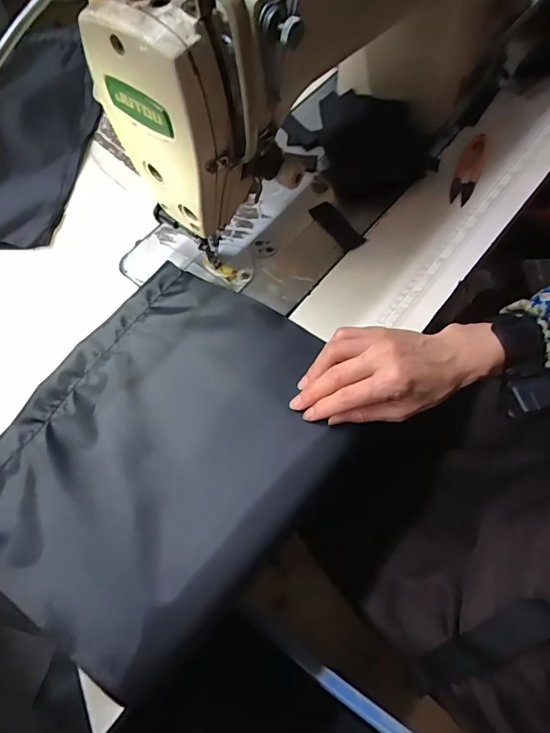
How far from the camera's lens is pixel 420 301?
0.433 metres

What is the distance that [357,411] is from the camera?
1.212 ft

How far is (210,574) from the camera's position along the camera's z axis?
357mm

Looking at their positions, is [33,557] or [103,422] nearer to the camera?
[33,557]

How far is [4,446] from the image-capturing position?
1.271 feet

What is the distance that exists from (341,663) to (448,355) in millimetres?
793

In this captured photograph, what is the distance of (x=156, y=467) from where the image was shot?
37.8 centimetres

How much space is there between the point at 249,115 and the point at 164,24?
0.060 metres

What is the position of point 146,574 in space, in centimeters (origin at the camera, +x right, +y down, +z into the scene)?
(-10.0, 16.2, 34.6)

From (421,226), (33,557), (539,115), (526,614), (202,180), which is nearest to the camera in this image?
(202,180)

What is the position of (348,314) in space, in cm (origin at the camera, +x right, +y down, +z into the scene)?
(7.1, -5.0, 43.0)

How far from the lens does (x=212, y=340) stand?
41.6 centimetres

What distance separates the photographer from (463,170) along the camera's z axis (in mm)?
496

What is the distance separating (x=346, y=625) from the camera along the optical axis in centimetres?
90.5

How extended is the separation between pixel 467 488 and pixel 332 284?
0.300 metres

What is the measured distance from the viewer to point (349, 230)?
468mm

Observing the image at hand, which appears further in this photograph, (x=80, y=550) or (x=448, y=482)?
(x=448, y=482)

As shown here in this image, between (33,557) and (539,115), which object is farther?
(539,115)

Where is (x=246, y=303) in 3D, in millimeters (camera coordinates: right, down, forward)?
(-28, -62, 438)

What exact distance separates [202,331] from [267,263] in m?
0.103

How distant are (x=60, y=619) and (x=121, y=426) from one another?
0.488 feet

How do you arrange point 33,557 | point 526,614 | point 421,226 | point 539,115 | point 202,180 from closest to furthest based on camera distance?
point 202,180 → point 33,557 → point 526,614 → point 421,226 → point 539,115

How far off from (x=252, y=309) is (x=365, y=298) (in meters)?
0.110
